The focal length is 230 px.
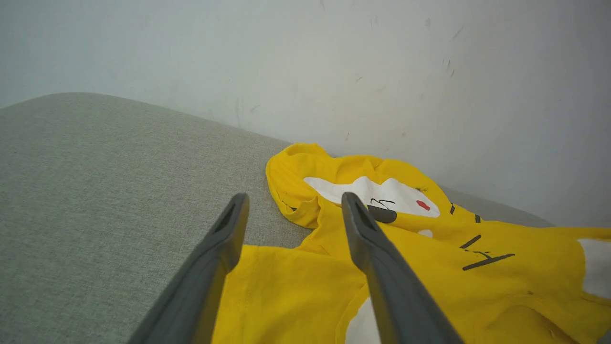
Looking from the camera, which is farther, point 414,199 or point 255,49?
point 255,49

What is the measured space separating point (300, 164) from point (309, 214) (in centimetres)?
9.6

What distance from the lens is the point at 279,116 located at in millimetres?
548

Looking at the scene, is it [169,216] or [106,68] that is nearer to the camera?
[169,216]

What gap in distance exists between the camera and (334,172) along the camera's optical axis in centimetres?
33.8

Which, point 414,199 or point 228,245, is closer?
point 228,245

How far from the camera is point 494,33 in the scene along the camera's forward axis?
1.442ft

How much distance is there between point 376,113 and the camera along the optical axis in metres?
0.53

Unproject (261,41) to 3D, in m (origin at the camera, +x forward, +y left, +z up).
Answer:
(0.465, 0.084, 0.243)

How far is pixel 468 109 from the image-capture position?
521 mm

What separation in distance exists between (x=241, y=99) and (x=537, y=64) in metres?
0.63

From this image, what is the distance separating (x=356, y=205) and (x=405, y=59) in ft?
1.56

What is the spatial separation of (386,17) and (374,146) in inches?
10.72

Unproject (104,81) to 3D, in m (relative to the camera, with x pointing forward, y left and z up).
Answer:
(0.523, 0.452, 0.188)

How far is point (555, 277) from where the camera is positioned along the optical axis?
0.22 m

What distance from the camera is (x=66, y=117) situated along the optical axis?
30.4 centimetres

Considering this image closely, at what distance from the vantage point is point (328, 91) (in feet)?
1.68
